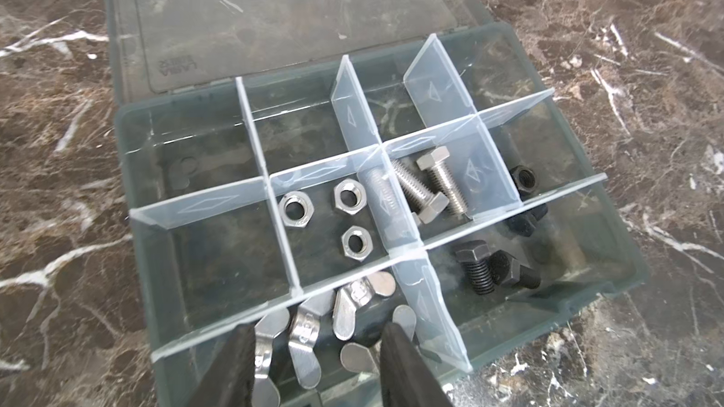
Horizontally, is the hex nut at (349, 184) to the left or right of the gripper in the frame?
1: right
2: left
1: right
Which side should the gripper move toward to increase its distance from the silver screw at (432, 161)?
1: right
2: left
2: left
